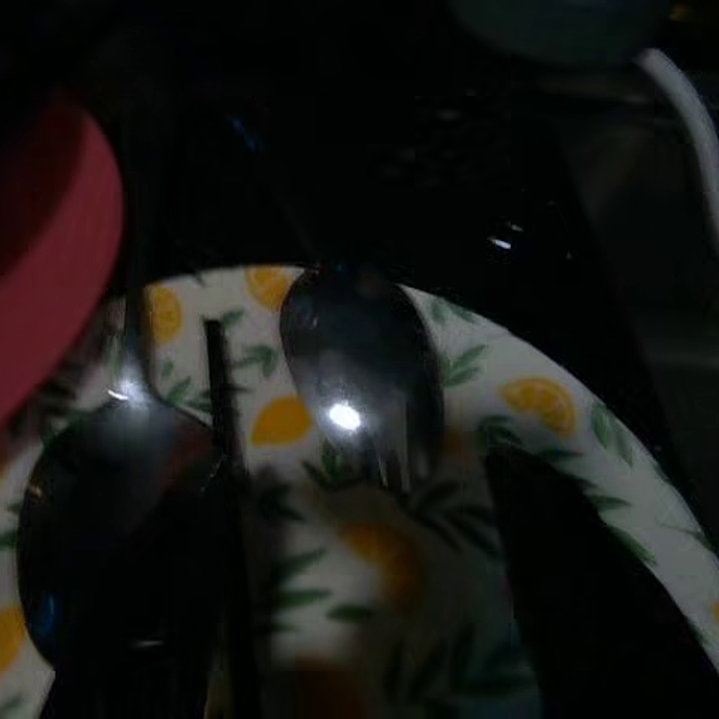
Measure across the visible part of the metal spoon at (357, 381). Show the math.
Actual size: about 3.8 cm
Opposite edges: (308, 405), (431, 347)
Apparent size = sqrt((431 - 308)^2 + (405 - 347)^2) = 136 px
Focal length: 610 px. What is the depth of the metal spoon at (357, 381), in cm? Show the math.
Depth = focal length * actual size / apparent size = 610 * 3.8 / 136 = 17.0 cm
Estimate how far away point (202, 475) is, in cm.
10.0
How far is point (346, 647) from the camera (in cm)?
12.8
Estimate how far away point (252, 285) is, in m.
0.174
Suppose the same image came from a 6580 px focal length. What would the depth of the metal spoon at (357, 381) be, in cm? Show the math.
Depth = focal length * actual size / apparent size = 6580 * 3.8 / 136 = 183.9 cm
